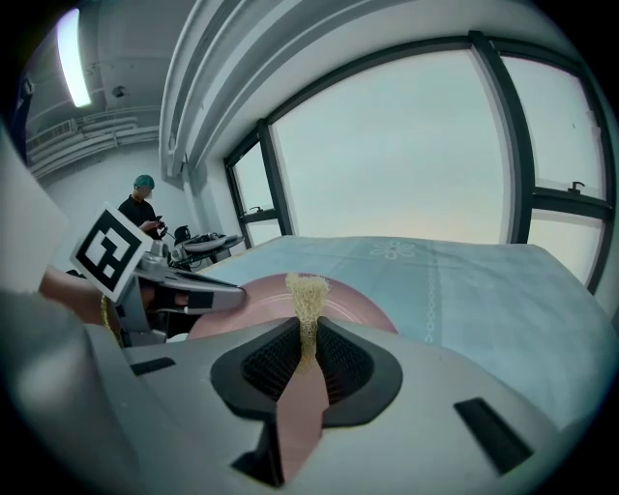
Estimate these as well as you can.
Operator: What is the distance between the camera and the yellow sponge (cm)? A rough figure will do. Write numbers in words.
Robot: Eleven centimetres
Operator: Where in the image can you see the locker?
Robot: Not in view
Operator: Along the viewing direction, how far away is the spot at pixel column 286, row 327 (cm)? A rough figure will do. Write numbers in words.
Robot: Nine centimetres
